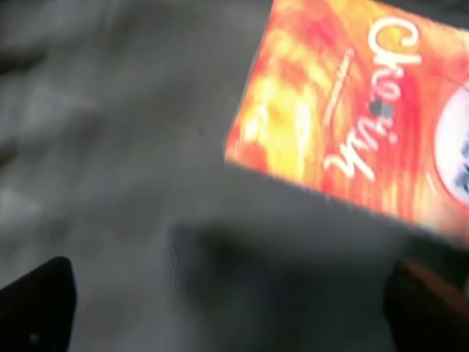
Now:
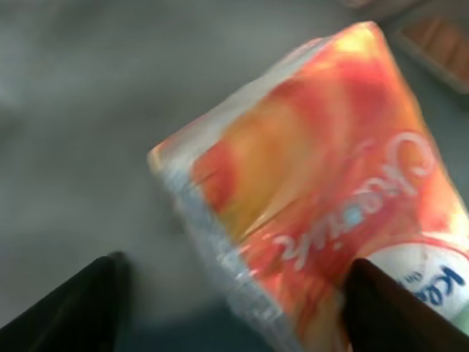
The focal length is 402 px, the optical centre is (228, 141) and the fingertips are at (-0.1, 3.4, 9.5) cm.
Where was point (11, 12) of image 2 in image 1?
[81, 48]
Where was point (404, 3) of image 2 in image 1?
out of view
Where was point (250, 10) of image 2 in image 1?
out of view
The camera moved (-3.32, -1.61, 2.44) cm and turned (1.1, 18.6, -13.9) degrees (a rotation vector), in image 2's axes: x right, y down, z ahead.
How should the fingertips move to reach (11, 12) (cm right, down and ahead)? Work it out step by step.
Same point in image 1: (81, 48)
Lens distortion: small
With the camera's turn undone = (81, 48) rotated by (-1.1, -18.6, 13.9) degrees = (-57, -17)
Parallax in x = -57 - 11 = -68 px
Pixels from centre = -57 - 228 = -285 px
Depth = (focal length * move right - pixels from centre * move ahead) / parallax = (402 * (-3.32) - (-285) * 2.44) / (-68) = (-1334.64 - (-695.4)) / (-68) = -639.24 / (-68) = 9.4 cm
Right of the camera = (x - centre x) * depth / focal length = (11 - 228) * 9.4 / 402 = -5.1 cm
Down from the camera = (y - centre y) * depth / focal length = (12 - 141) * 9.4 / 402 = -3.0 cm
Offset = (right, down, depth) - fingertips = (-5.1, -3.0, 9.4) - (-0.1, 3.4, 9.5) = (-5.0, -6.4, -0.1) cm
Would closing now pinch that exact spot? no
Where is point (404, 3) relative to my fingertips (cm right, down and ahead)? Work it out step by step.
Same point in image 1: out of view, so can't triangulate
Depth by eye: about 8.5 cm
Right of the camera = (x - centre x) * depth / focal length = (404 - 228) * 8.5 / 402 = 3.7 cm
Down from the camera = (y - centre y) * depth / focal length = (3 - 141) * 8.5 / 402 = -2.9 cm
Offset = (right, down, depth) - fingertips = (3.7, -2.9, 8.5) - (-0.1, 3.4, 9.5) = (3.8, -6.3, -1.0) cm
Would closing now pinch that exact spot? no
